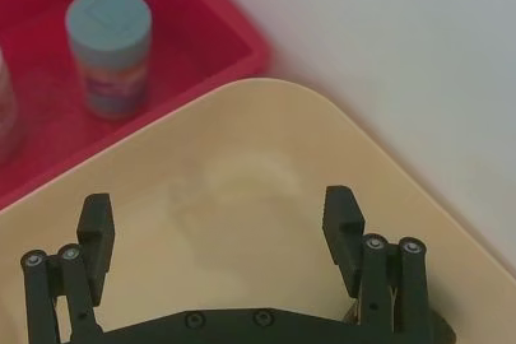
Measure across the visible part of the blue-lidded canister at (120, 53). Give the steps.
Real size: about 4.3 cm
Edges: (73, 53), (148, 53)
Apparent size = 148 - 73 = 75 px
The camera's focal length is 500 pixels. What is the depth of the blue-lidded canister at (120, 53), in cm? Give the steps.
Depth = focal length * real size / apparent size = 500 * 4.3 / 75 = 28.7 cm
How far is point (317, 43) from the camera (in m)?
0.292
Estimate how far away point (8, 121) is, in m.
0.293
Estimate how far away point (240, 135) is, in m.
0.319
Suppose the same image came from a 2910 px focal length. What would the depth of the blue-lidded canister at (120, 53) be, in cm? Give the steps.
Depth = focal length * real size / apparent size = 2910 * 4.3 / 75 = 166.8 cm
